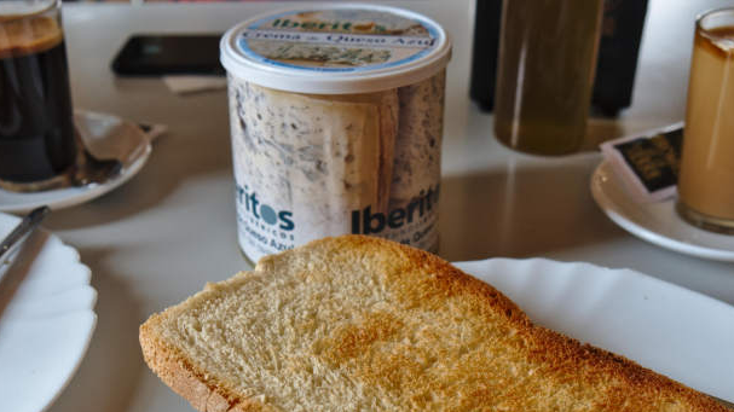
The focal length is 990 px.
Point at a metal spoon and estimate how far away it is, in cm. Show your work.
Position in the image: (92, 167)
Opposite edges: (77, 157), (111, 178)
Apparent size = sqrt((111 - 77)**2 + (178 - 157)**2) = 40 px
Actual size ~ 2.1 cm
Distance = focal length * actual size / apparent size = 990 * 2.1 / 40 = 52.0 cm
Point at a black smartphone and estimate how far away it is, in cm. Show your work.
Position in the image: (169, 54)
Opposite edges: (115, 57), (218, 53)
Apparent size = sqrt((218 - 115)**2 + (57 - 53)**2) = 103 px
Actual size ~ 6.6 cm
Distance = focal length * actual size / apparent size = 990 * 6.6 / 103 = 63.4 cm
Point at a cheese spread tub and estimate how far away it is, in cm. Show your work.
Position in the image: (335, 125)
Opposite edges: (321, 236), (352, 4)
Apparent size = sqrt((352 - 321)**2 + (236 - 4)**2) = 234 px
Actual size ~ 9.5 cm
Distance = focal length * actual size / apparent size = 990 * 9.5 / 234 = 40.2 cm
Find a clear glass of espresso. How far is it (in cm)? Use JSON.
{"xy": [13, 83], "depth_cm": 47.1}
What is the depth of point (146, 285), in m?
0.45
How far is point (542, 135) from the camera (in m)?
0.53
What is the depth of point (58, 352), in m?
0.39
